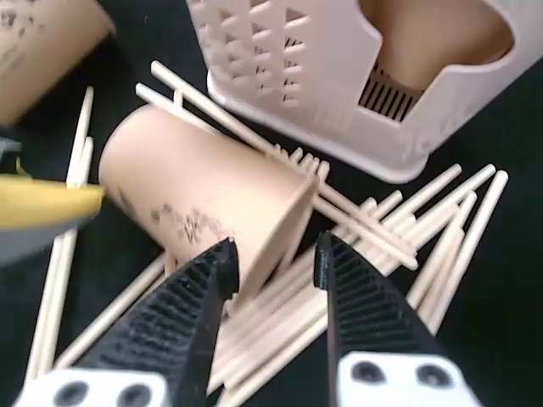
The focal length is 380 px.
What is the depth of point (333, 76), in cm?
17.0
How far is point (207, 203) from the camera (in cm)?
15.8
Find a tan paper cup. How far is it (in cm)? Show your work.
Location: (197, 188)
Endpoints: (167, 249), (229, 138)
Apparent size = √((229 − 167)² + (249 − 138)²) = 127 px
Actual size ≈ 5.9 cm
Depth = focal length × actual size / apparent size = 380 × 5.9 / 127 = 17.7 cm
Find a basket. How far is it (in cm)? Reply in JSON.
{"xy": [293, 64], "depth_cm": 17.6}
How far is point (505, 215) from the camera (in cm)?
22.1
